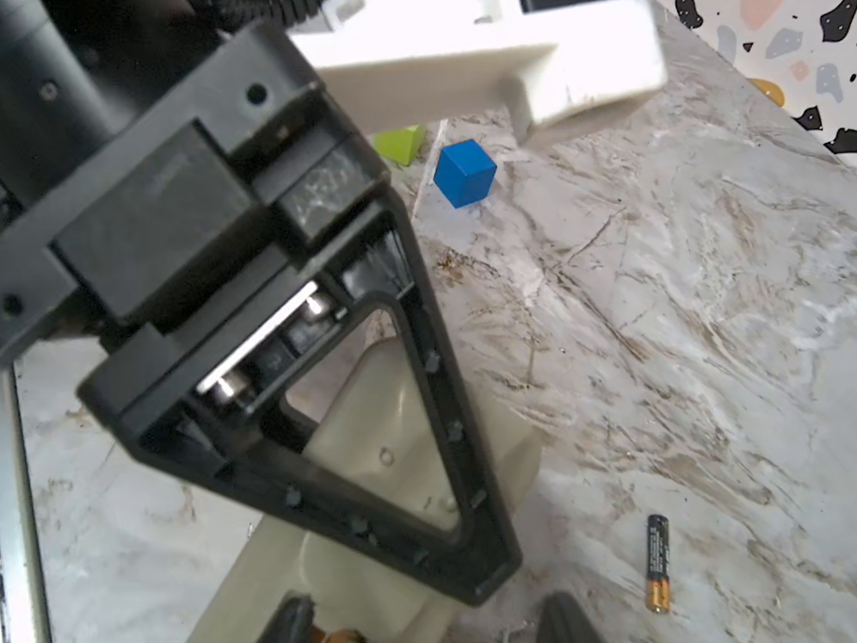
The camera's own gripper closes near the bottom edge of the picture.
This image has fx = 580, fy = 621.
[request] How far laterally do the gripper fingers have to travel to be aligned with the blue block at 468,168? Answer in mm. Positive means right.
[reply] +32
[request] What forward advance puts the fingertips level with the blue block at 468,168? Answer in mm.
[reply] 334
